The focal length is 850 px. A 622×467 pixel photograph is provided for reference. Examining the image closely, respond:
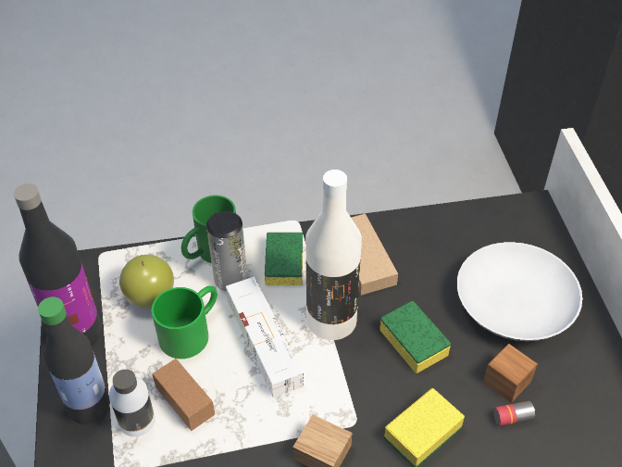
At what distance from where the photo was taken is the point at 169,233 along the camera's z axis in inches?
94.32

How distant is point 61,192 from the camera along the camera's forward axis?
2.504 metres

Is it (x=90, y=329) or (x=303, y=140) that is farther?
(x=303, y=140)

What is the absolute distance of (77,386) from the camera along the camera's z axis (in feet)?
3.633

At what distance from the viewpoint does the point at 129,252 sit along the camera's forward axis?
54.54 inches

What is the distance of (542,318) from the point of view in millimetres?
1291

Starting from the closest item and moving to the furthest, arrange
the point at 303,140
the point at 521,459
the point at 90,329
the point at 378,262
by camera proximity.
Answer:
the point at 521,459 < the point at 90,329 < the point at 378,262 < the point at 303,140

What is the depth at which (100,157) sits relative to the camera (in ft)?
8.533

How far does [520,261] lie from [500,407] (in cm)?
27.1

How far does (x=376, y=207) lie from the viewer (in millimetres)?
2459

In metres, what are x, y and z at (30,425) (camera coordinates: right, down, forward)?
(-0.660, 0.451, 1.995)

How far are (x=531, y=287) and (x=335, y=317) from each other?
0.327m

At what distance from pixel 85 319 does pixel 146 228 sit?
3.948 ft

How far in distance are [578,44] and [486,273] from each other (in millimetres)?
906

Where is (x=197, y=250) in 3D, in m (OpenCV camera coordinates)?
(-0.180, 0.027, 1.354)

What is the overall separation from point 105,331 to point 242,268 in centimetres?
22.7

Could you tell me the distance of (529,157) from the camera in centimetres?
239.1

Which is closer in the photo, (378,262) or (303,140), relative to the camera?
(378,262)

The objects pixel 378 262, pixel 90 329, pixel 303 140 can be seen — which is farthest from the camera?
pixel 303 140

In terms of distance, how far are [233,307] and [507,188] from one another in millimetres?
1428

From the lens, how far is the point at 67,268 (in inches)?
44.59

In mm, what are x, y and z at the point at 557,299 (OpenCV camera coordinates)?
(376, 101, 1305)
